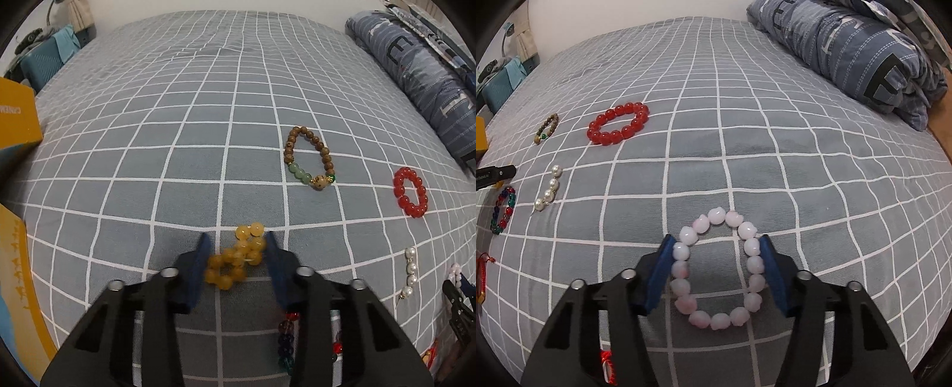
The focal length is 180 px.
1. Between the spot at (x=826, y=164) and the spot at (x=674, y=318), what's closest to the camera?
the spot at (x=674, y=318)
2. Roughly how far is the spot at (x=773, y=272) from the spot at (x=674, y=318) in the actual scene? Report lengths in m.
0.065m
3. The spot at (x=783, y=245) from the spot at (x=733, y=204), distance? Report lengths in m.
0.046m
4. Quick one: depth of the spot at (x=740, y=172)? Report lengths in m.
0.147m
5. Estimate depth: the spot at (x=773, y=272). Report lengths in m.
0.084m
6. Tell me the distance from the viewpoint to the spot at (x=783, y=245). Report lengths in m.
0.117m
